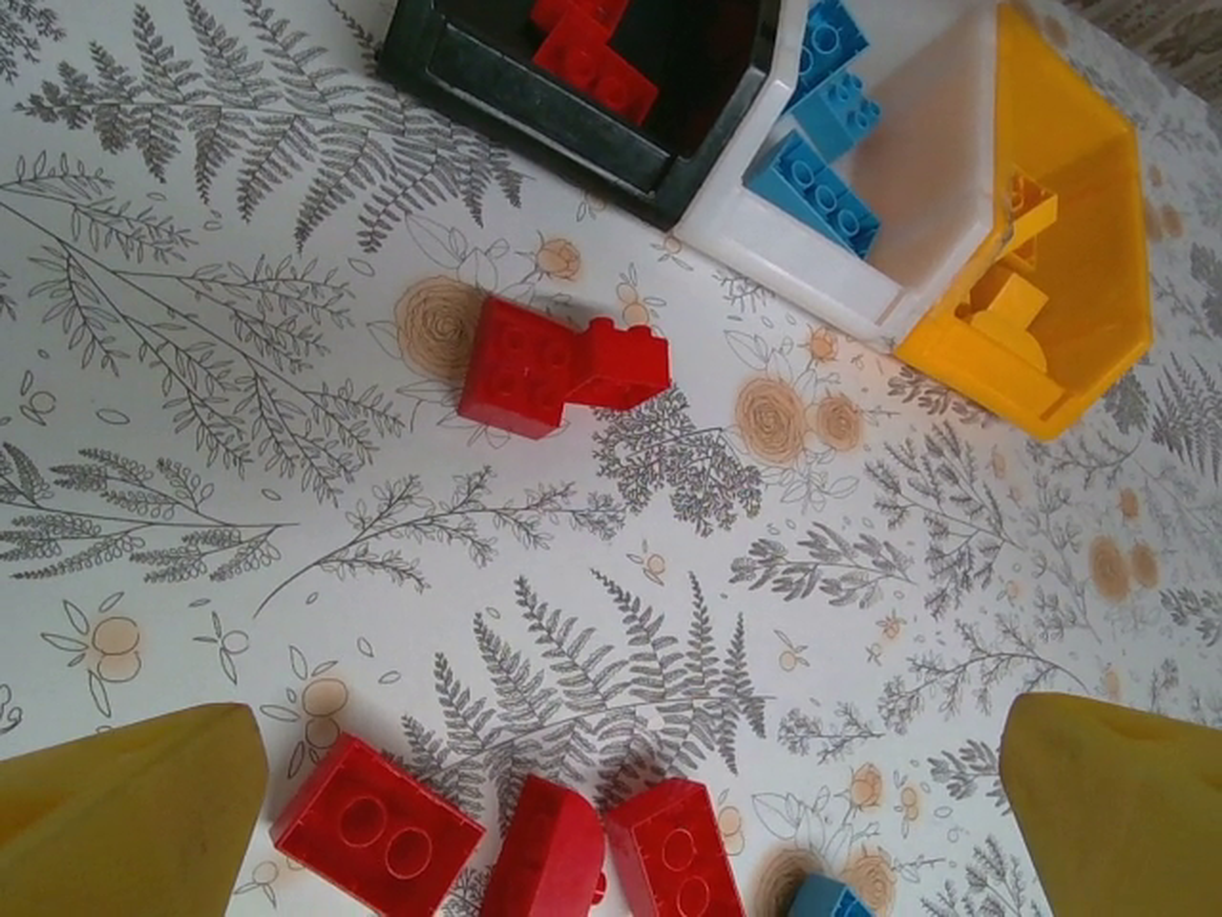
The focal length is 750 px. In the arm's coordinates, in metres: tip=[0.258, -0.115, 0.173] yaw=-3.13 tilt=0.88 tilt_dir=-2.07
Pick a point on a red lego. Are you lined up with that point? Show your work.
Red lego: at (663, 835)
Spot straight below the gripper: (368, 703)
Gap right in the image ≈ 0.093 m
Gap up in the image ≈ -0.043 m
Image right, in the arm's axes = (cos(yaw), sin(yaw)) = (cos(-3.13), sin(-3.13)) = (-1.000, -0.012)
Image up, in the arm's axes = (-sin(yaw), cos(yaw)) = (0.012, -1.000)
Move = gap right × image right + gap up × image up = 0.093 × (-1.000, -0.012) + (-0.043) × (0.012, -1.000) = (-0.094, 0.042) m
Goal = tip + move = (0.258, -0.115) + (-0.094, 0.042) = (0.164, -0.073) m
Length of the move = √((-0.094)² + 0.042²) = 0.103 m
Lined up (within 0.02 m)? 0.103 ≥ 0.02, so no
